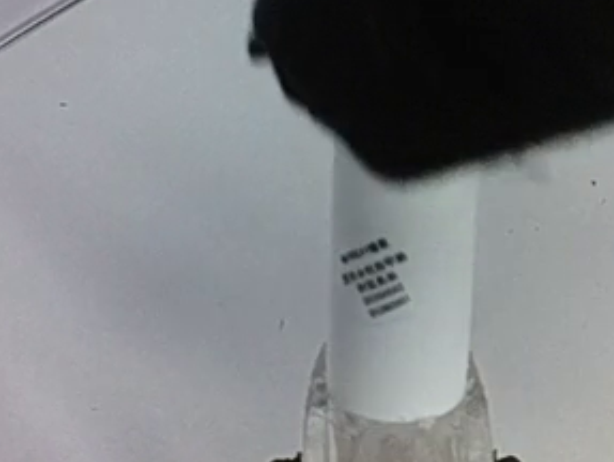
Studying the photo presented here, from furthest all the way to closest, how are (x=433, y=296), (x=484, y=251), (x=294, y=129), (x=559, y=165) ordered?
(x=294, y=129) → (x=559, y=165) → (x=484, y=251) → (x=433, y=296)

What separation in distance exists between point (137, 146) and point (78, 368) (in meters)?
0.149

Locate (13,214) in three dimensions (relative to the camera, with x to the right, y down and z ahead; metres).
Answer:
(-0.171, -0.005, 0.405)

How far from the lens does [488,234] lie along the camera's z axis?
0.359 meters

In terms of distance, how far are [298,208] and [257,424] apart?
0.400 feet

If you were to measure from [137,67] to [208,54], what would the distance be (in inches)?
1.97

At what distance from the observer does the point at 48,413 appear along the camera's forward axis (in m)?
0.323

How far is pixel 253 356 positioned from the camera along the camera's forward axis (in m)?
0.332

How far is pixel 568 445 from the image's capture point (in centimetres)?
28.3

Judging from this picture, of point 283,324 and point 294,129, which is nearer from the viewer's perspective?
point 283,324

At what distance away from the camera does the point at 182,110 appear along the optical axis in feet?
1.458

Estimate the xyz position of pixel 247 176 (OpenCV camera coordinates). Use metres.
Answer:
(-0.033, -0.030, 0.402)

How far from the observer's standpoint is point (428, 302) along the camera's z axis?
3.01 inches

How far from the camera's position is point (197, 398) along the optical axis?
32.0cm

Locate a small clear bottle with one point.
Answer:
(398, 407)

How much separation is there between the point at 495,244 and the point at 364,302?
289 mm

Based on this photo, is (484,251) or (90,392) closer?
(90,392)

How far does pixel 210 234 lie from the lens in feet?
1.247
